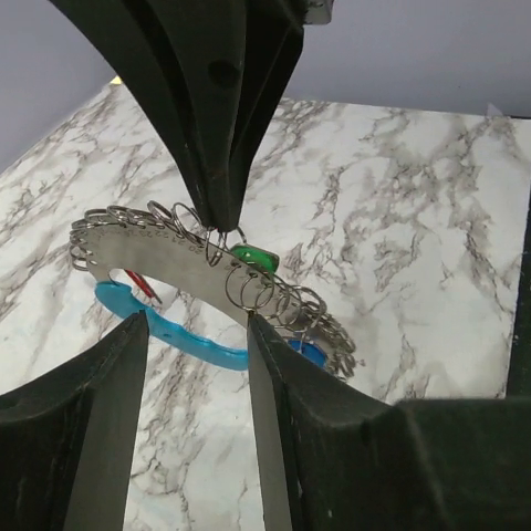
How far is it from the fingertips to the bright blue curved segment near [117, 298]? 116 mm away.
